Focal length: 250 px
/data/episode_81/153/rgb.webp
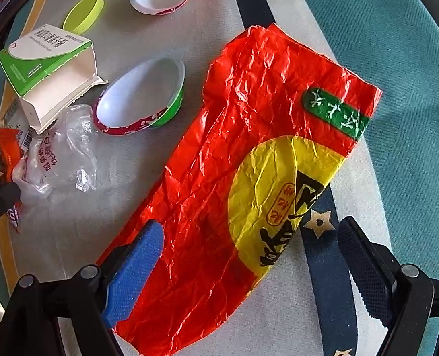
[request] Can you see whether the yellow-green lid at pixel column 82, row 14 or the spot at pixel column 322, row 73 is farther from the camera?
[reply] I think the yellow-green lid at pixel column 82, row 14.
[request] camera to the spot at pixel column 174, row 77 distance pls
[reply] I'd say 14.0 centimeters.
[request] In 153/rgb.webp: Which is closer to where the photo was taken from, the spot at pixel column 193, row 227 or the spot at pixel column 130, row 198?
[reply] The spot at pixel column 193, row 227, by the look of it.
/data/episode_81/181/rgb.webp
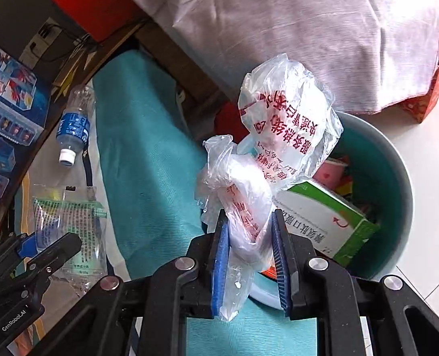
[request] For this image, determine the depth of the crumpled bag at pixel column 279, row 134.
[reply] It's 10.7 centimeters away.
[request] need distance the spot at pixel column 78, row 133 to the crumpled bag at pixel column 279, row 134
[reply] About 40.4 centimeters apart.
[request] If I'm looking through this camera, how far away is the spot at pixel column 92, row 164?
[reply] About 38.2 centimeters.
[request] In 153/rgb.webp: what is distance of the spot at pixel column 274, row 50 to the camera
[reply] It's about 10.9 centimeters away.
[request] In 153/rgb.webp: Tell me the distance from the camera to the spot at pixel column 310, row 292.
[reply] Somewhere near 11.6 centimeters.
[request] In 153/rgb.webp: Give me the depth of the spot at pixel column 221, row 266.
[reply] About 12.5 centimeters.
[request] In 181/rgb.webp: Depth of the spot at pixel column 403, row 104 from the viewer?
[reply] Looks like 57.0 centimeters.
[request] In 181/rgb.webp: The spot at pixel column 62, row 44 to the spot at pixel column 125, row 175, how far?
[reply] roughly 80.1 centimeters
